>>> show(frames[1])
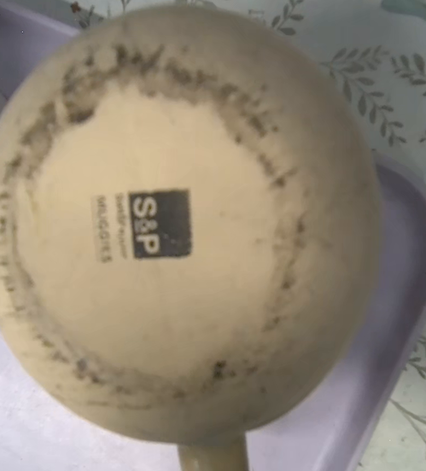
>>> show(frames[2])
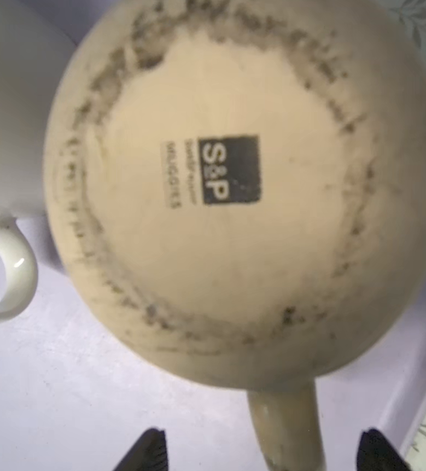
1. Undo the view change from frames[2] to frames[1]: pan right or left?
left
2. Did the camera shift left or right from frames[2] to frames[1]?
right
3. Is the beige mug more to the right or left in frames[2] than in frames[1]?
right
